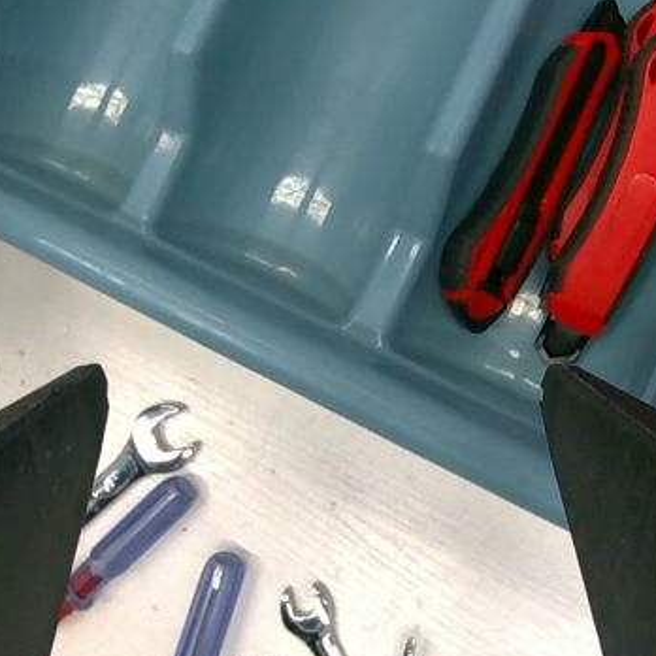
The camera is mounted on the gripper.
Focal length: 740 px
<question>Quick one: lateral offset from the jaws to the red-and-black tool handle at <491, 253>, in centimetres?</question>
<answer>7.3 cm to the right</answer>
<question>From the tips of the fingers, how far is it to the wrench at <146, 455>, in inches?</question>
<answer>10.2 in</answer>
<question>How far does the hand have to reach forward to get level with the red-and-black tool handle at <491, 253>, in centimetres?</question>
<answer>13.5 cm</answer>
